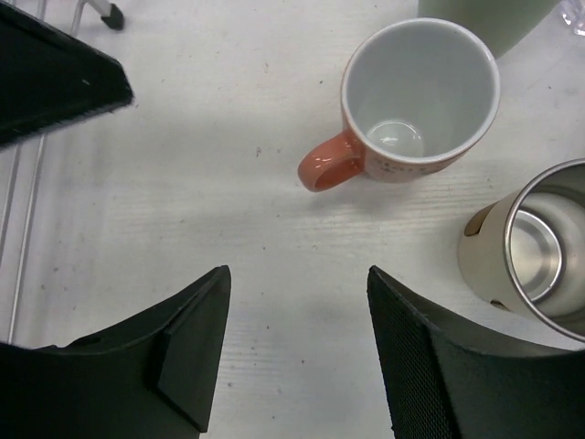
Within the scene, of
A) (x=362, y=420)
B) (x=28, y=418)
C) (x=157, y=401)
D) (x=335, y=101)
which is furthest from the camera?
(x=335, y=101)

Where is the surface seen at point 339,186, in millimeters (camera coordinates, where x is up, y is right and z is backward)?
(26, 27, -244)

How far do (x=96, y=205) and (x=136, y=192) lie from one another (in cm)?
3.2

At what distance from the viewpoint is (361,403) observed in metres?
0.226

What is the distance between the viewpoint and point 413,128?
0.243 metres

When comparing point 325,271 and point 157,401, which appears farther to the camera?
point 325,271

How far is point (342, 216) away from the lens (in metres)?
0.242

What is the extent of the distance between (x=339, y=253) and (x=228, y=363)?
104 mm

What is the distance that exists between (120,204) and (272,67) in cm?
14.9

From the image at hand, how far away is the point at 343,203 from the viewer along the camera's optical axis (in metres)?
0.243

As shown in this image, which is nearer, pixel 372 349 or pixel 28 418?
pixel 28 418

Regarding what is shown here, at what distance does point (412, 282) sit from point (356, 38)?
17.5 centimetres

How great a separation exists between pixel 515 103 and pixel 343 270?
0.161m

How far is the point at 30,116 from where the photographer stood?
90 mm

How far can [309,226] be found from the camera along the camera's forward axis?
244mm

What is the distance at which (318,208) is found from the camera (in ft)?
0.802

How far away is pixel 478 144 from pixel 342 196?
0.097 metres

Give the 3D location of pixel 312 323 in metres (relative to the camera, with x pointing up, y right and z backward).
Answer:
(-0.064, 0.008, -0.236)

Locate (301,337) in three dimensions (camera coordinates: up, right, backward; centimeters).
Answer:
(-7.3, 0.1, -23.5)

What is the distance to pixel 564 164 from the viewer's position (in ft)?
0.497

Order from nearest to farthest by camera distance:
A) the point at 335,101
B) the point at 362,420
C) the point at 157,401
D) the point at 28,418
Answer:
the point at 28,418 → the point at 157,401 → the point at 362,420 → the point at 335,101

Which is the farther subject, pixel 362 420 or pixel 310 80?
pixel 310 80

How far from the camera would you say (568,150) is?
0.231 m
